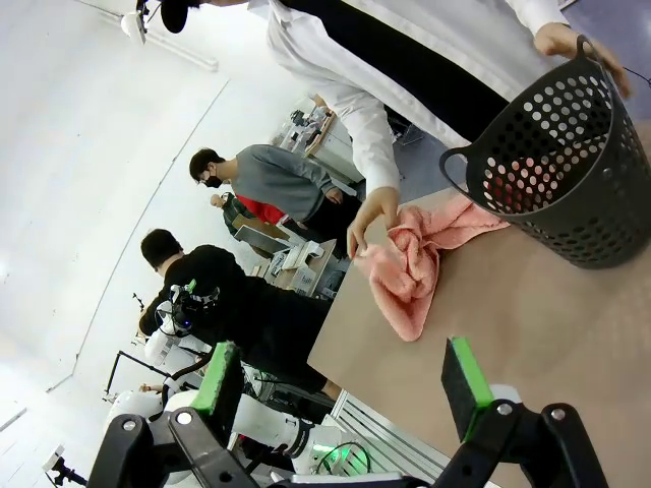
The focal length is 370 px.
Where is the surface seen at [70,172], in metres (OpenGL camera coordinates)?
(-3.146, 0.953, -3.659)

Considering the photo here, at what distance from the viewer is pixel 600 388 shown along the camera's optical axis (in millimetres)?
341

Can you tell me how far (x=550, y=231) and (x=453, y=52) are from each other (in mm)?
414

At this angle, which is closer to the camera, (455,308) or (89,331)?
(455,308)

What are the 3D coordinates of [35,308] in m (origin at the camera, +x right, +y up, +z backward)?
(-3.613, -0.723, -3.471)

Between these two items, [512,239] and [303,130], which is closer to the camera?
[512,239]

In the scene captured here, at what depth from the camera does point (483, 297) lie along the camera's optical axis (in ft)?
2.084

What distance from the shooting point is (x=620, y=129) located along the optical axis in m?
0.269

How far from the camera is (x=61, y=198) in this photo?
11.887 feet

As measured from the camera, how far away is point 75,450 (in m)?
3.175

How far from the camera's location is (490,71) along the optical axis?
0.597m

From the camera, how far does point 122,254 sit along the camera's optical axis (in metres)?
3.972

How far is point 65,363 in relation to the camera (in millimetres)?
3604

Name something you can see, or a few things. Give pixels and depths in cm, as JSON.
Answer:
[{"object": "towel", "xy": [413, 258], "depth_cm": 78.8}, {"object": "basket", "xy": [559, 167], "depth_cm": 50.0}]

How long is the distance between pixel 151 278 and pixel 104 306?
2.333 ft

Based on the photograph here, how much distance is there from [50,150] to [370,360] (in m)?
4.665

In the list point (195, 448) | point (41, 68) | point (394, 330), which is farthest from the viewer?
point (41, 68)

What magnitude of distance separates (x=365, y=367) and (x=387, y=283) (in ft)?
0.759
